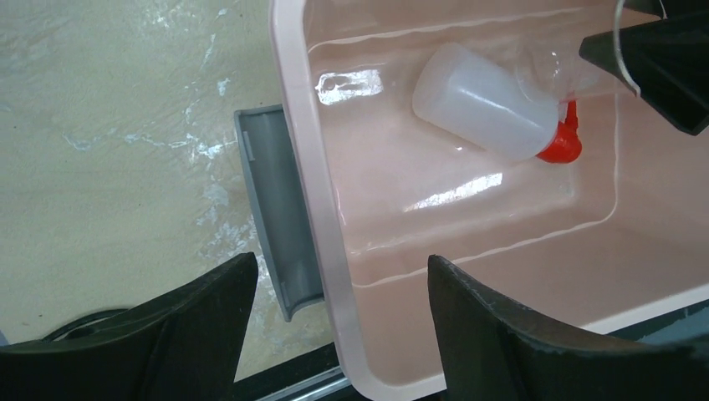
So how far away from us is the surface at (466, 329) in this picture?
0.097 m
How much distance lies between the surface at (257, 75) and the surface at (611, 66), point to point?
0.236 m
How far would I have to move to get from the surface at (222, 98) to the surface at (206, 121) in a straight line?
0.021 m
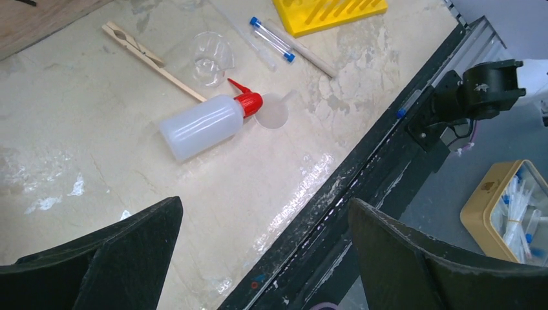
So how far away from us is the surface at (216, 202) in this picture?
0.411 m
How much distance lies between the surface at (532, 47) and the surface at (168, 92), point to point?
0.805 m
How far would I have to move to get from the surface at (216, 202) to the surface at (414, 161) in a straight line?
0.382 m
